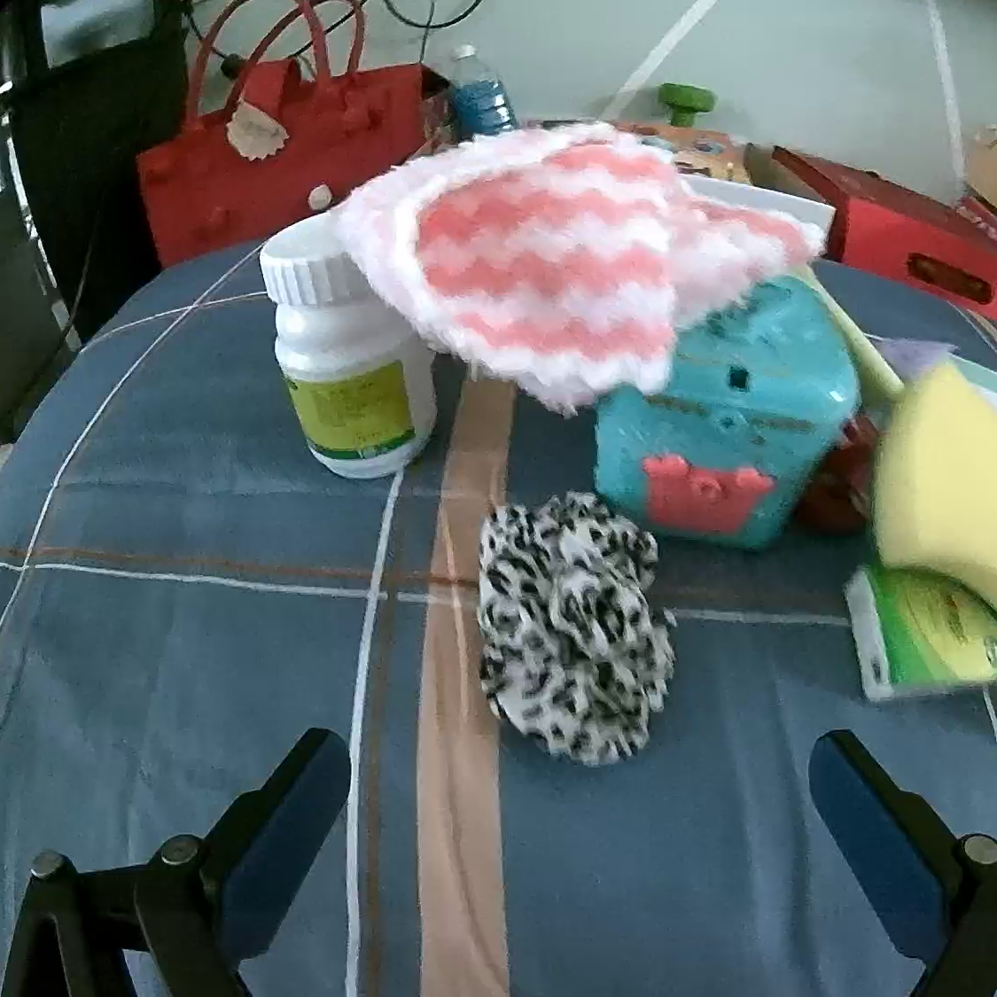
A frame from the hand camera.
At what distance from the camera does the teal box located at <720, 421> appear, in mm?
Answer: roughly 152 millimetres
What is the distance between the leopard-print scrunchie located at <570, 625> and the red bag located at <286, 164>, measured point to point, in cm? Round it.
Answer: roughly 54 centimetres
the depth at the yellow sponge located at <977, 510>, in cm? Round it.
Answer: roughly 14 centimetres
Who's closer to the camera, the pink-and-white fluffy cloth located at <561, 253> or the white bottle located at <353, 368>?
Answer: the pink-and-white fluffy cloth
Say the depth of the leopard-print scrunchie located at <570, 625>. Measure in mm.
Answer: roughly 157 millimetres
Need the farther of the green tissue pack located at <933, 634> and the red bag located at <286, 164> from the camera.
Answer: the red bag
